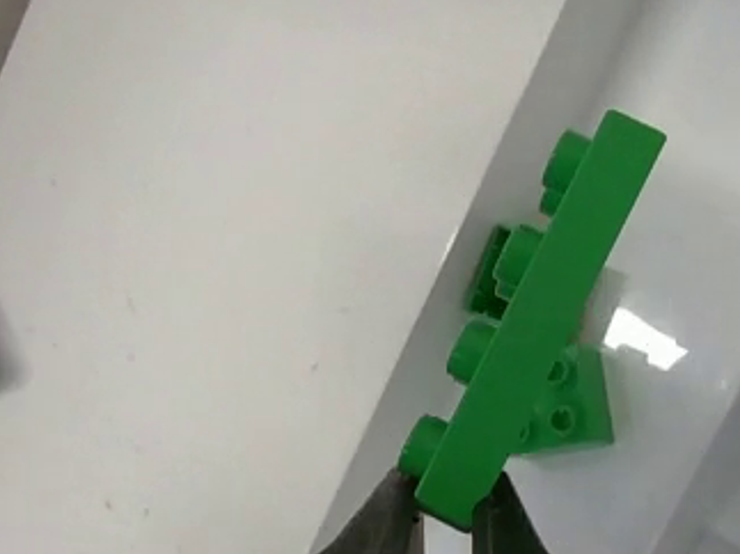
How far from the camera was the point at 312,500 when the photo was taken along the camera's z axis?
0.35 metres

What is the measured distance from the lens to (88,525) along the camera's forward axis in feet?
1.41

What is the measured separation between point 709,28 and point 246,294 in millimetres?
214

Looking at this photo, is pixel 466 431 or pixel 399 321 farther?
pixel 399 321

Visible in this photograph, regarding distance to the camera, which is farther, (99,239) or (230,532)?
(99,239)

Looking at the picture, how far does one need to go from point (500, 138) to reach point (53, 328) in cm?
28.2

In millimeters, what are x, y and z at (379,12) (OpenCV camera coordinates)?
(5, -108, 385)

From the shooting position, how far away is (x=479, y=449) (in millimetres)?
124

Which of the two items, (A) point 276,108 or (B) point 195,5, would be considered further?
(B) point 195,5

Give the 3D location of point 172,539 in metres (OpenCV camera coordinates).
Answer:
(-0.086, 0.115, 0.396)

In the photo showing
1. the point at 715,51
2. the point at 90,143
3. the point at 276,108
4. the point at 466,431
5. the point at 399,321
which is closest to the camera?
the point at 466,431

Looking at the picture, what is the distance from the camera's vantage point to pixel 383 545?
0.10 m

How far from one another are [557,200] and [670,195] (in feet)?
0.57

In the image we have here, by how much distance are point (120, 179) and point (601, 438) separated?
11.27 inches

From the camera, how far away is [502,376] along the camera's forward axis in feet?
0.41

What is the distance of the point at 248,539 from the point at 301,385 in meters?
0.07

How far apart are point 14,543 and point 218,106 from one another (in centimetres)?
23.9

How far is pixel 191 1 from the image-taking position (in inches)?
18.03

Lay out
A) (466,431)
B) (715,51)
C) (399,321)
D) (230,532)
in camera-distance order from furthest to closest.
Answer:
1. (230,532)
2. (399,321)
3. (715,51)
4. (466,431)

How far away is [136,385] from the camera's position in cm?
42.8

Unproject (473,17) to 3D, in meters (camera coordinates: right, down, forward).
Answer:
(0.040, -0.099, 0.356)

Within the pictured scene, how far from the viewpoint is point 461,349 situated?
13.4cm

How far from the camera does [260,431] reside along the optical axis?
37.8 centimetres
